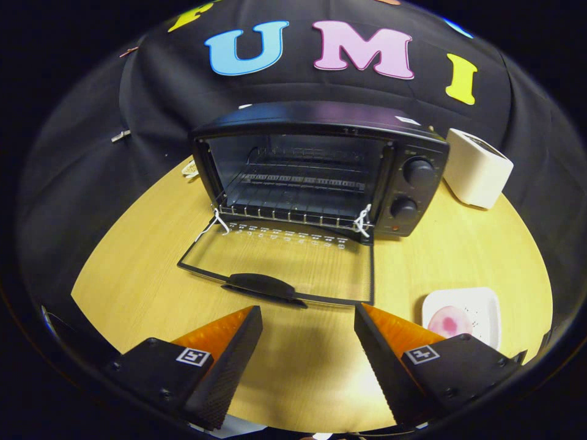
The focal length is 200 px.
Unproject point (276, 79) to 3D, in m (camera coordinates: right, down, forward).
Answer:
(-0.076, -0.568, 0.532)

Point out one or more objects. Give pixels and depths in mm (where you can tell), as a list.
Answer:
- smooth pale wood-grain table (147, 275): 279 mm
- clear glass door (287, 260)
- open toaster oven (318, 168)
- white toaster (477, 168)

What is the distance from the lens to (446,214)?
339 mm

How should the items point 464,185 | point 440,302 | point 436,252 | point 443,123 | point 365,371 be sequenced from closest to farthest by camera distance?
point 365,371 < point 440,302 < point 436,252 < point 464,185 < point 443,123

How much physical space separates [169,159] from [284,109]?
0.744m

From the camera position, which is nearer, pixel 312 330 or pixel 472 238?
pixel 312 330

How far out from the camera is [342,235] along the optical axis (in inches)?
12.41

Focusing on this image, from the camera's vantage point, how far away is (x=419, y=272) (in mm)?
246

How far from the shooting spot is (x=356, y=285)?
24.6 cm

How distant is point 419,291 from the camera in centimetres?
22.2

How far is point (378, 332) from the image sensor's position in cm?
9.1

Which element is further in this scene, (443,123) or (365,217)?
(443,123)

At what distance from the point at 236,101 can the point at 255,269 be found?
69.2 cm

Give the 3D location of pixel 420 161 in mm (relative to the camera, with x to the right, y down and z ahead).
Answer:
(142, -79, 185)

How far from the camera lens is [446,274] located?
0.764ft

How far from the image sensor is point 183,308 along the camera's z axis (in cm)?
23.2

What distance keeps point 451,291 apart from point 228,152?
420 millimetres

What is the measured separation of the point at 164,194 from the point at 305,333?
1.752 ft
